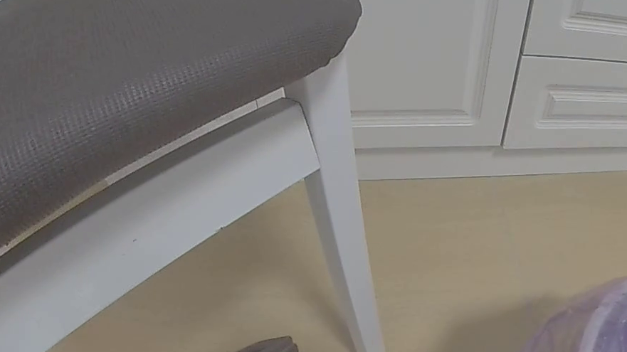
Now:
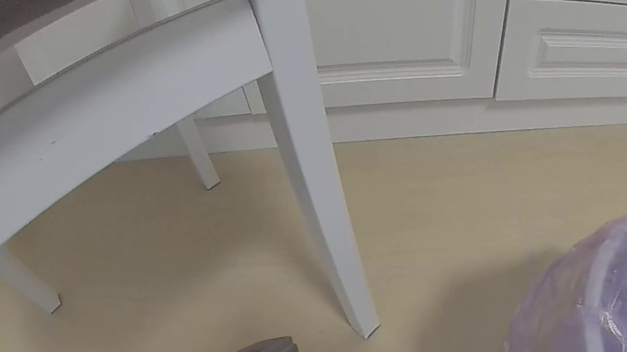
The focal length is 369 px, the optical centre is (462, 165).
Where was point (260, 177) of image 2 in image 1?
[275, 210]
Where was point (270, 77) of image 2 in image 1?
[317, 172]
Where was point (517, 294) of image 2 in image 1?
[516, 337]
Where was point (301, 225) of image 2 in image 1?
[314, 261]
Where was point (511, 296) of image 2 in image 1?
[510, 339]
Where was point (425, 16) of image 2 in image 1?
[441, 70]
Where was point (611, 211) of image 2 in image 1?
[608, 258]
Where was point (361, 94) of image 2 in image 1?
[376, 139]
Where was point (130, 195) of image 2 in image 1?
hidden
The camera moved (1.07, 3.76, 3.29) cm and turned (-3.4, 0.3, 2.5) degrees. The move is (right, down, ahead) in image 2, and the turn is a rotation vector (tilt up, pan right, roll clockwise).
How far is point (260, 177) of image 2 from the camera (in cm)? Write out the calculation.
In image 1: (275, 210)
Lens distortion: too large to triangulate
Estimated depth ≈ 56.8 cm
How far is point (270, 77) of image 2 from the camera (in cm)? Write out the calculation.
In image 1: (317, 172)
Lens distortion: too large to triangulate
Estimated depth ≈ 16.4 cm
